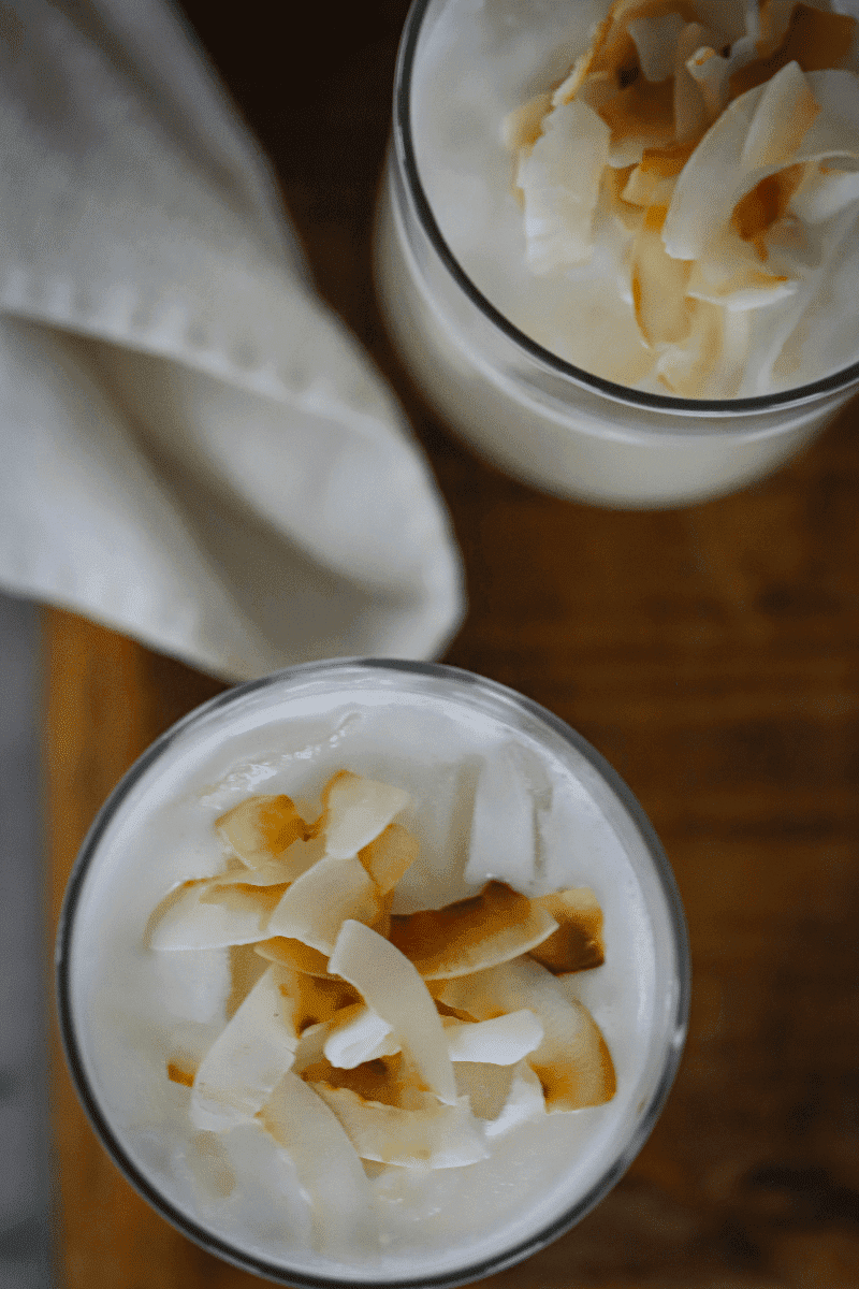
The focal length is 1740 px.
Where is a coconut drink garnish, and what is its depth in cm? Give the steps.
Pixel: (379, 995)
Opposite edges: (166, 895), (607, 1100)
Apparent size = √((607 - 166)² + (1100 - 895)²) = 486 px
Real size ≈ 5.9 cm
Depth = focal length × real size / apparent size = 1740 × 5.9 / 486 = 21.1 cm
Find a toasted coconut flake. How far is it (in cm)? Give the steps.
Pixel: (397, 1000)
Opposite edges: (344, 923), (454, 1102)
Apparent size = √((454 - 344)² + (1102 - 923)²) = 210 px
Real size ≈ 2.5 cm
Depth = focal length × real size / apparent size = 1740 × 2.5 / 210 = 20.7 cm
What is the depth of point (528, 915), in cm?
21.1
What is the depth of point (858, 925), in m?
0.274
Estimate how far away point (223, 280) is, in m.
0.243
